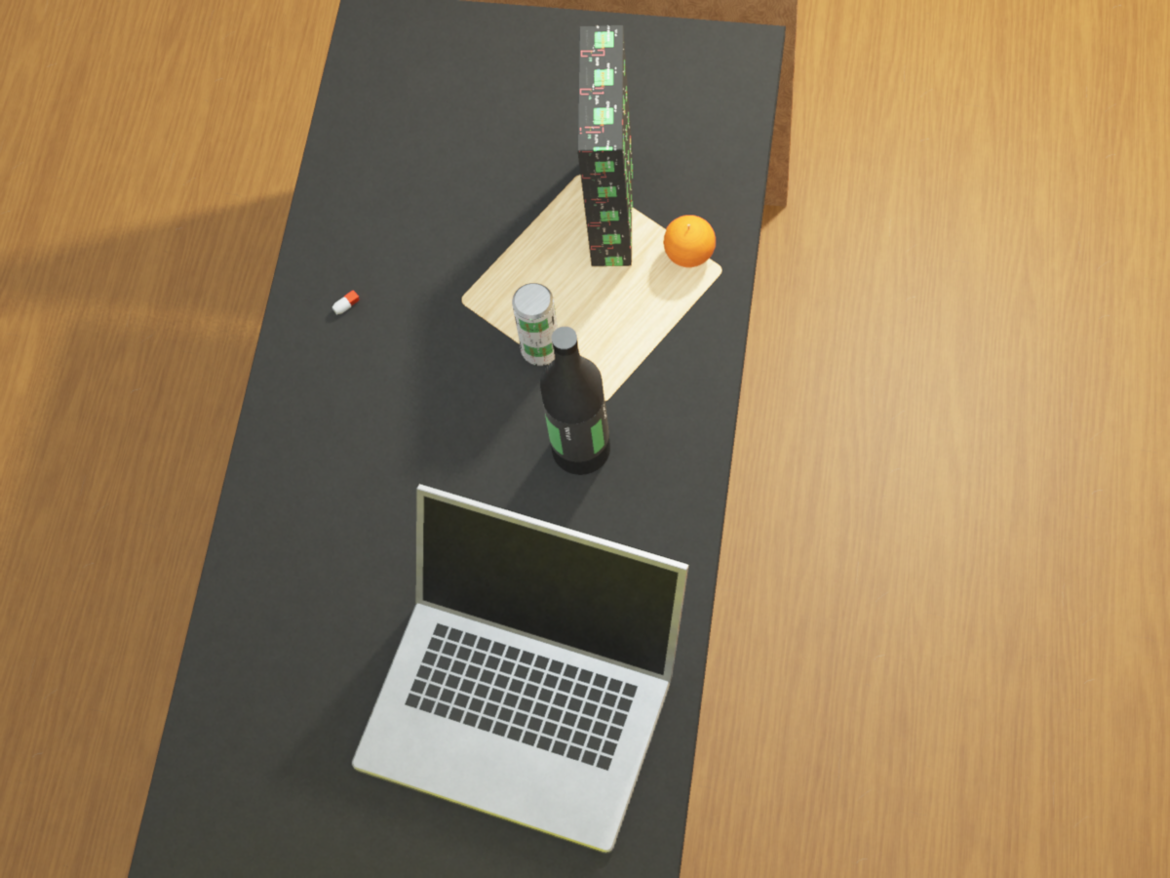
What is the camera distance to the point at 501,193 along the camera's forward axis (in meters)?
2.74

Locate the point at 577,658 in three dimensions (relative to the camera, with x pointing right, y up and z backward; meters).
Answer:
(-0.009, -0.268, -2.433)

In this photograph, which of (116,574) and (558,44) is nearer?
(558,44)

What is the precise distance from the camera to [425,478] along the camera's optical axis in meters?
2.56

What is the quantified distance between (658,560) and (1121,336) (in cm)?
131.5

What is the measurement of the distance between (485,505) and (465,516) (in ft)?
0.10

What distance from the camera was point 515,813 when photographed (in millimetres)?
2355

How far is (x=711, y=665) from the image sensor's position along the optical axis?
3076 millimetres

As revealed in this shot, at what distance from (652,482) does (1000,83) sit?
1.34 meters

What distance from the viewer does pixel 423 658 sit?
2.44 m

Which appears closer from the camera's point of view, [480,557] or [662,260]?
[480,557]

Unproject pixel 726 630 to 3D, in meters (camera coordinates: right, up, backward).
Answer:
(0.221, -0.299, -3.099)

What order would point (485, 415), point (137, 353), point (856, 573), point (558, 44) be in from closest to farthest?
point (485, 415) → point (558, 44) → point (856, 573) → point (137, 353)

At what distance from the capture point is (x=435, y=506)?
2346 mm

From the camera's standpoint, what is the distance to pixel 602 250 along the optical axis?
2.64m

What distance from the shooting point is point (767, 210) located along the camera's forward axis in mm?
3422

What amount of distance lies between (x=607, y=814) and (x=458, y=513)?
396 millimetres

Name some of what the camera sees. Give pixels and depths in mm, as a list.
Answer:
- bottle [574, 407]: 2381 mm
- can [535, 322]: 2511 mm
